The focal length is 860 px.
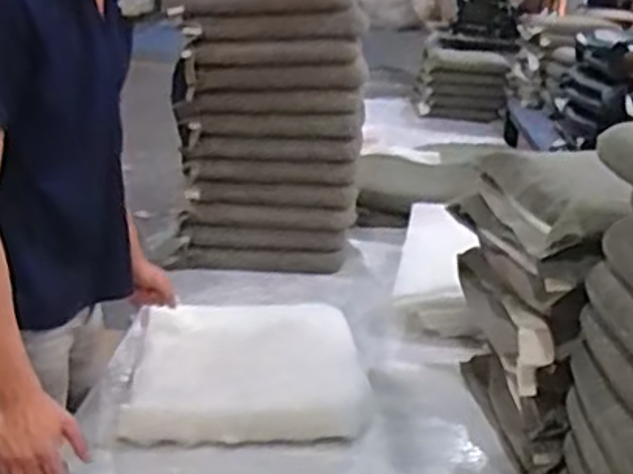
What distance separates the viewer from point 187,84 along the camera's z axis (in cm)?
213.5

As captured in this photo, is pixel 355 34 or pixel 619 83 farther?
pixel 619 83

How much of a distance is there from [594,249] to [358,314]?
37.40 inches

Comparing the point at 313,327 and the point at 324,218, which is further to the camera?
the point at 324,218

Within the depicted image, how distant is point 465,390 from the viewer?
168.5cm

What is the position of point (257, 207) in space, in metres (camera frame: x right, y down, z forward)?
(-0.152, -0.077, 2.266)

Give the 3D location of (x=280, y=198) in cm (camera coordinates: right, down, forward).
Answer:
(-9.1, -10.1, 225.5)

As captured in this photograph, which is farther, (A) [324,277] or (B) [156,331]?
(A) [324,277]

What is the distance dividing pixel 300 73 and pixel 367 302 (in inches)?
23.01

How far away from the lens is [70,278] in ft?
4.462

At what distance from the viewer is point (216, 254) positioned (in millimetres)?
2320

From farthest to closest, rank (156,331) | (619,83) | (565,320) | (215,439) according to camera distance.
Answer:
(619,83) → (156,331) → (215,439) → (565,320)

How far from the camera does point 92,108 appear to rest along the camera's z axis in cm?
124.6

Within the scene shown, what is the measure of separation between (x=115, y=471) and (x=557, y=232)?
2.567ft

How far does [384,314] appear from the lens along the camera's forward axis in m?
1.996

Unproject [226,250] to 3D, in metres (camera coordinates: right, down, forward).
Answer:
(-0.238, 0.037, 2.316)

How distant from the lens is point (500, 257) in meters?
1.469

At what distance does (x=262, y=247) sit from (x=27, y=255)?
3.415ft

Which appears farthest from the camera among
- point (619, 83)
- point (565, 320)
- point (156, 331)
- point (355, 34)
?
point (619, 83)

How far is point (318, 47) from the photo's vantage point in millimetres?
2104

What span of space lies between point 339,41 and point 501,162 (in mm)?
709

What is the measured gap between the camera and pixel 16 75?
1.210 metres

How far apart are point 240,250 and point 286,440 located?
2.989 ft
